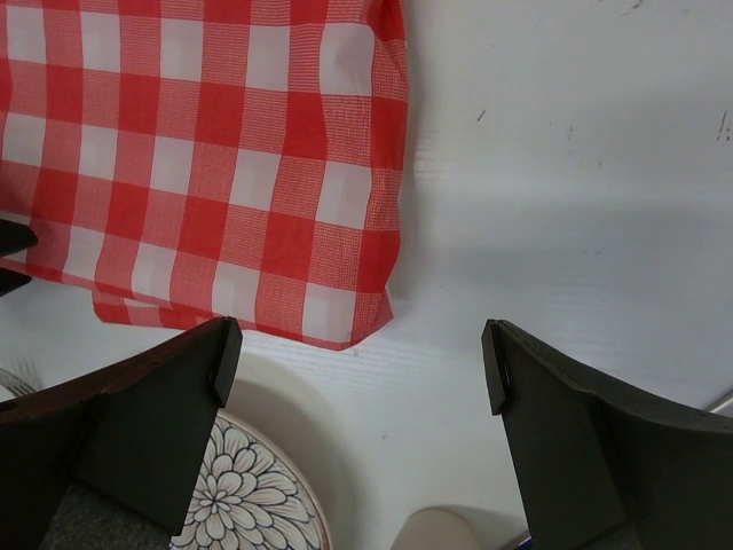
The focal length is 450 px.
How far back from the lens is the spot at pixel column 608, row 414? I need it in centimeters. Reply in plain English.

The distance between the lens and the spot at pixel column 608, row 414 is 7.5 centimeters.

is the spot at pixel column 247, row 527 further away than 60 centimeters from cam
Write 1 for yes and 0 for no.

0

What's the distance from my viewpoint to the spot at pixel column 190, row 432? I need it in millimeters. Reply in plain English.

From where the picture was taken, the spot at pixel column 190, row 432 is about 119 millimeters away.

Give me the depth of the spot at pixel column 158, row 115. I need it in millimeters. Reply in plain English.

In camera coordinates, the spot at pixel column 158, row 115 has a depth of 267 millimeters.

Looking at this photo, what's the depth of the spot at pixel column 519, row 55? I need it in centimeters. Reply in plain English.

From the lens, the spot at pixel column 519, row 55 is about 22.7 centimeters away.

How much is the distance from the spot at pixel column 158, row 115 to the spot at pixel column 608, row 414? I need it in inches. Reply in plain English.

The spot at pixel column 608, row 414 lies at a distance from the spot at pixel column 158, row 115 of about 11.1 inches.

